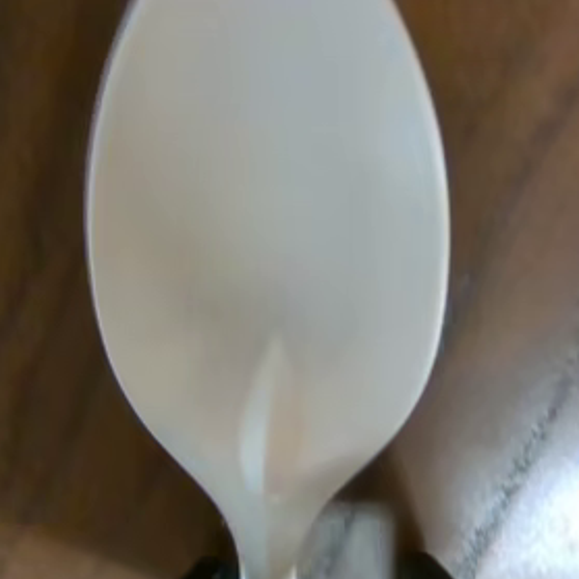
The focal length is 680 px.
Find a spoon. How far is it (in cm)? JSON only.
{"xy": [266, 212], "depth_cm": 6.9}
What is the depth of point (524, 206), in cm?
7.4
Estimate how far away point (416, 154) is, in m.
0.067
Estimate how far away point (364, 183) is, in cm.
6.8
